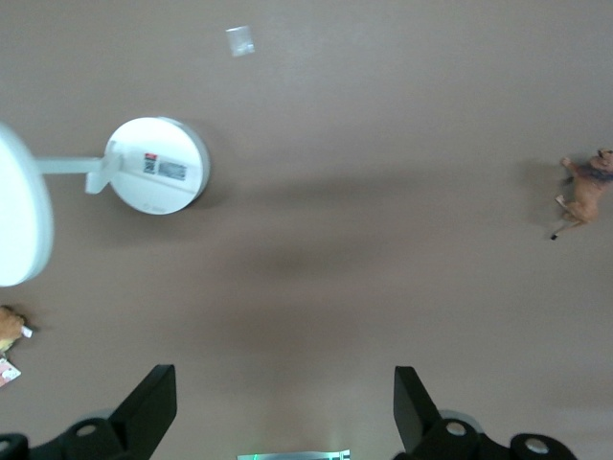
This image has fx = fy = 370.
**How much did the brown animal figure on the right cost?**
I can't tell its price from a photo.

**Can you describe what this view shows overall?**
The camera looks down on a plain grey-brown surface with a few items spread around it. A white object with round ends joined by an arm is on the left, a brown animal figure is at the right edge, and a small clear square lies near the top. Parts of other items show at the left and bottom edges, along with two black gripper fingers.

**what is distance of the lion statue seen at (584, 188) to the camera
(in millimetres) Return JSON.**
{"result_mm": 453}

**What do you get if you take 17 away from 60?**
Taking 17 away from 60 leaves 43.

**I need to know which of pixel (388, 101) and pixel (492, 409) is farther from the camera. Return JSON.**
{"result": "pixel (492, 409)"}

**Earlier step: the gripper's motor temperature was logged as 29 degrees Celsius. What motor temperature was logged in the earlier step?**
29 degrees Celsius

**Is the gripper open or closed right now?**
It is open.

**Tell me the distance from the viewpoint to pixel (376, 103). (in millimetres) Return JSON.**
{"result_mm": 457}

